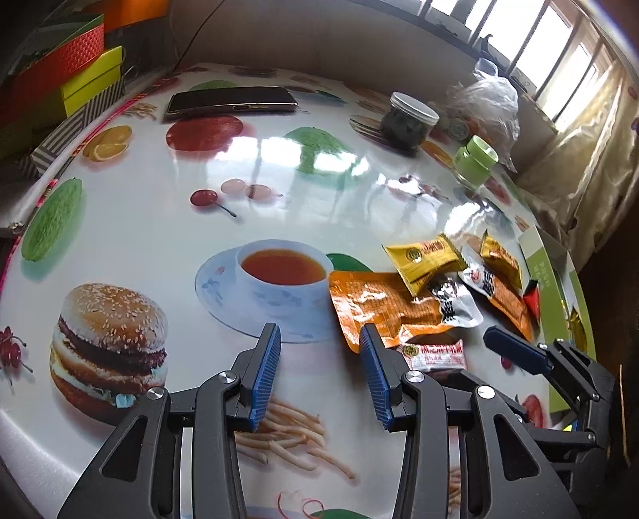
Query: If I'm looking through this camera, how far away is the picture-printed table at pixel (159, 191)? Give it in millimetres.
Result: Somewhere near 155 millimeters.
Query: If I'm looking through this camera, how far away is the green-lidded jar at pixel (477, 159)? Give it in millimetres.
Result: Somewhere near 255 millimeters.
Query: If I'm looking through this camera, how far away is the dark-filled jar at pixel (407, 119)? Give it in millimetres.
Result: Somewhere near 255 millimeters.
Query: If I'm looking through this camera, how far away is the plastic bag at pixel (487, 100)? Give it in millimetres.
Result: Somewhere near 305 millimeters.
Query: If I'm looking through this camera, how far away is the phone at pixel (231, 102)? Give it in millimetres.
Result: Somewhere near 230 millimeters.
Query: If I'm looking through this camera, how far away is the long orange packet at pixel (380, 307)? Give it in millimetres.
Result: Somewhere near 143 millimeters.
